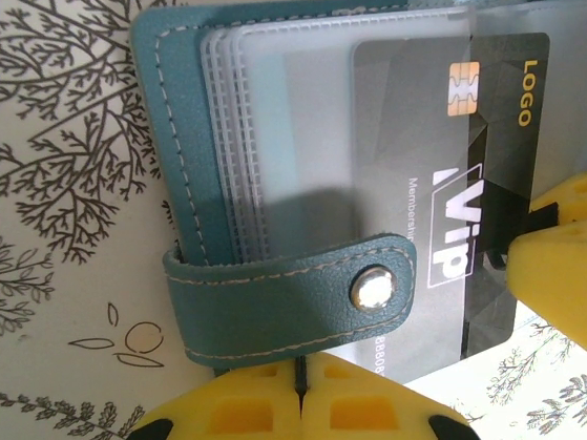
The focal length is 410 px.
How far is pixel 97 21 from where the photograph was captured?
6.7 centimetres

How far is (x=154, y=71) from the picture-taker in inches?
2.55

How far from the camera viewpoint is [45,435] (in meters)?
0.079

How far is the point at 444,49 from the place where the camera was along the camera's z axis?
0.087 metres

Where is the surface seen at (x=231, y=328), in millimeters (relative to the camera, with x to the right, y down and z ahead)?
(-11, 20, 74)

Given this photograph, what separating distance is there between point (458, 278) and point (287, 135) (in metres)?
0.062

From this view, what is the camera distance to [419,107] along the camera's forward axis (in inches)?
3.45

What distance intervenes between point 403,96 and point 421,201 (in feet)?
0.079

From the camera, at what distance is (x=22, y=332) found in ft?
0.238

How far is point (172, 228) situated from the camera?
8.1cm

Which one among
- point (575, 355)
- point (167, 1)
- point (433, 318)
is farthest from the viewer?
point (575, 355)

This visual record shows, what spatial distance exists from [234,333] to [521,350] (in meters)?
0.129

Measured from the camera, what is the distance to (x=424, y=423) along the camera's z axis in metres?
0.061

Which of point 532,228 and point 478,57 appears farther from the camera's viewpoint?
point 532,228

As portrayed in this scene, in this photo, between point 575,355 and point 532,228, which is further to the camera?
point 575,355

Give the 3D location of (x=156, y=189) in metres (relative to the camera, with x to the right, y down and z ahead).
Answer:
(-0.026, -0.006, 0.078)

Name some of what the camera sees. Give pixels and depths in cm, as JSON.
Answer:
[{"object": "strap", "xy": [278, 305], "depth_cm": 7.4}, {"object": "flowered table", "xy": [37, 180], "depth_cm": 6.8}, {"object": "black card", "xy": [446, 180], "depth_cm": 9.6}, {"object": "card holder", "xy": [179, 127], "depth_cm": 6.8}]

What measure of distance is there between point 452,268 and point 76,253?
8.6 cm
